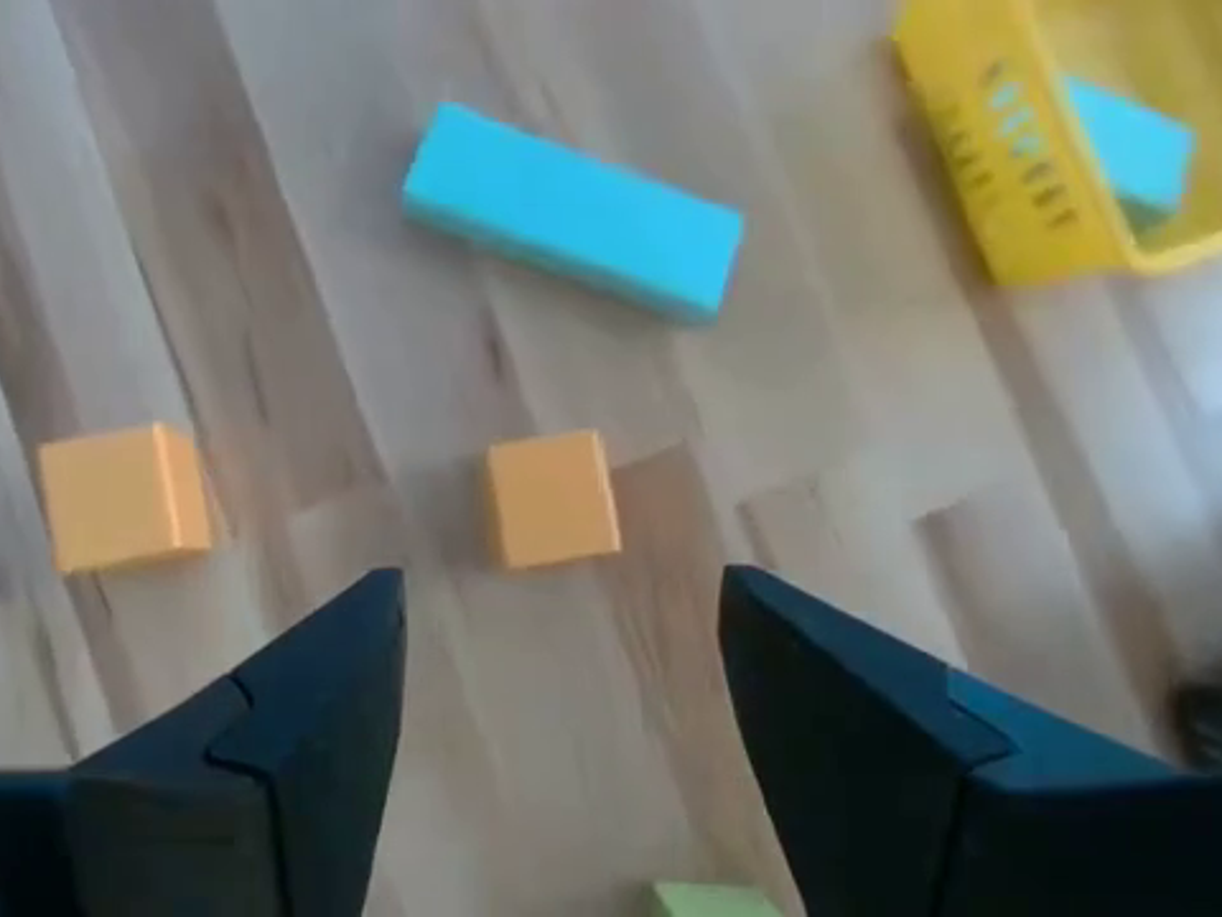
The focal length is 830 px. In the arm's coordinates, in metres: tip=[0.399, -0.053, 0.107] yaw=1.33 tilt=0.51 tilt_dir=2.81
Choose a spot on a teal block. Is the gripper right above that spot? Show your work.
Teal block: pixel (566, 212)
Going straight down, the gripper lands at: (512, 595)
Gap right in the image ~ 0.013 m
Gap up in the image ~ 0.101 m
Image right, in the arm's axes = (cos(yaw), sin(yaw)) = (cos(1.33), sin(1.33)) = (0.238, 0.971)
Image up, in the arm's axes = (-sin(yaw), cos(yaw)) = (-0.971, 0.238)
Move = gap right * image right + gap up * image up = 0.013 * (0.238, 0.971) + 0.101 * (-0.971, 0.238) = (-0.095, 0.037) m
New position = tip + move = (0.399, -0.053) + (-0.095, 0.037) = (0.304, -0.016) m
Distance to move = sqrt((-0.095)**2 + 0.037**2) = 0.102 m
Lined up (within 0.02 m)? 0.102 >= 0.02, so no
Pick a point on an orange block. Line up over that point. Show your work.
Orange block: pixel (126, 495)
Going straight down, the gripper lands at: (512, 595)
Gap right in the image ~ -0.091 m
Gap up in the image ~ 0.022 m
Image right, in the arm's axes = (cos(yaw), sin(yaw)) = (cos(1.33), sin(1.33)) = (0.238, 0.971)
Image up, in the arm's axes = (-sin(yaw), cos(yaw)) = (-0.971, 0.238)
Move = gap right * image right + gap up * image up = -0.091 * (0.238, 0.971) + 0.022 * (-0.971, 0.238) = (-0.043, -0.083) m
New position = tip + move = (0.399, -0.053) + (-0.043, -0.083) = (0.356, -0.136) m
Distance to move = sqrt((-0.043)**2 + (-0.083)**2) = 0.093 m
Already lined up (within 0.02 m)? 0.093 >= 0.02, so no
